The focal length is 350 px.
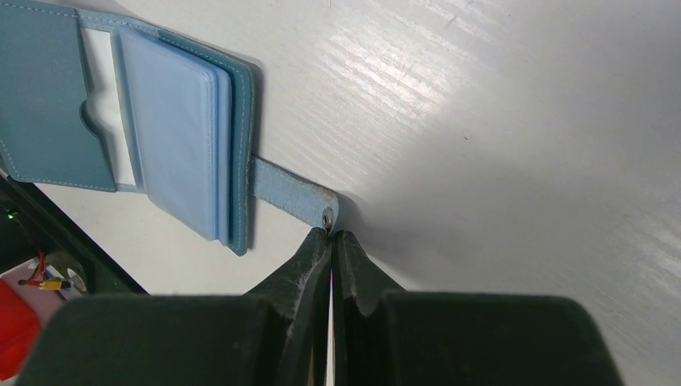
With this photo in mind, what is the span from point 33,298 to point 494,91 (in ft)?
2.284

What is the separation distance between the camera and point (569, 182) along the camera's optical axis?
0.101 metres

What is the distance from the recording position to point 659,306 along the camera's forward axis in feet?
0.342

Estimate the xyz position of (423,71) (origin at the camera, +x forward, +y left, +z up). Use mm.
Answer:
(108, -27, 37)

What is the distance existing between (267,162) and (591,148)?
11.9 centimetres

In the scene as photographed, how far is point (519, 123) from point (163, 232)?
0.227 m

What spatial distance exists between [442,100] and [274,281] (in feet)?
0.243

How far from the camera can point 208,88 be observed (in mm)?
137

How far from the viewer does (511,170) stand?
108 mm

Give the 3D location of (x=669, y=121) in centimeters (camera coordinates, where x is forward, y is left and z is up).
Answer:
(8.5, -8.2, 1.7)

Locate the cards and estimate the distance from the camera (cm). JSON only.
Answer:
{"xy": [98, 88], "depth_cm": 17.1}

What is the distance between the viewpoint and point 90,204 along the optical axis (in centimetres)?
28.1

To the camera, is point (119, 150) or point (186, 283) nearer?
point (119, 150)

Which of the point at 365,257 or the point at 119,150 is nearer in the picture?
the point at 365,257

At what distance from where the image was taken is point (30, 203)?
1.130 feet

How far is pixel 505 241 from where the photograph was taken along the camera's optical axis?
4.69 inches

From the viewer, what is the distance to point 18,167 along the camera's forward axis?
19.3 cm
